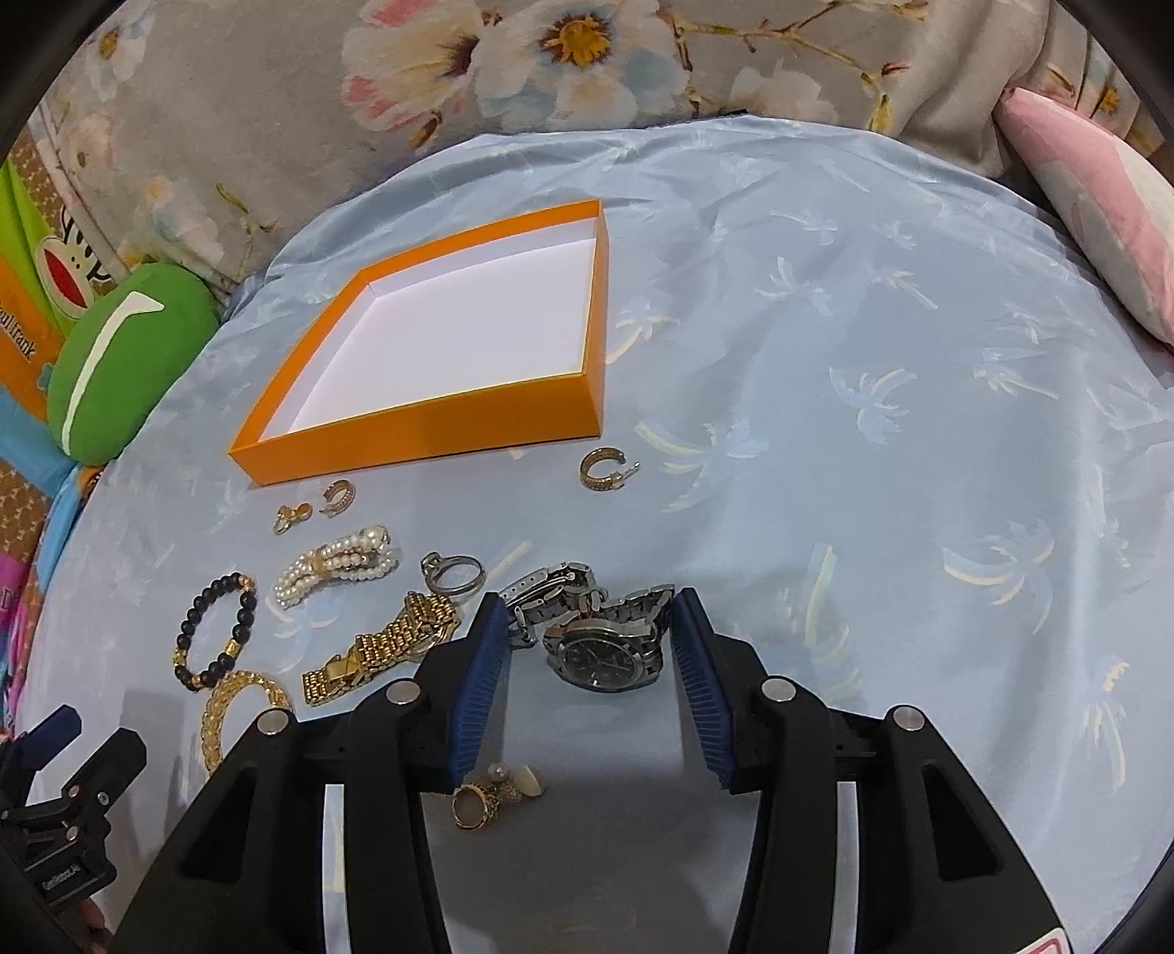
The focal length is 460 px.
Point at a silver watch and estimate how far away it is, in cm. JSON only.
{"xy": [605, 647], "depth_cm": 10.8}
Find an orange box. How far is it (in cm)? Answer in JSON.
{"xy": [462, 343], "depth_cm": 24.5}
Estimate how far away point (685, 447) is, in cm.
16.2
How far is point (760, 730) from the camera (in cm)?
6.8
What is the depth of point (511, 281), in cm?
27.8
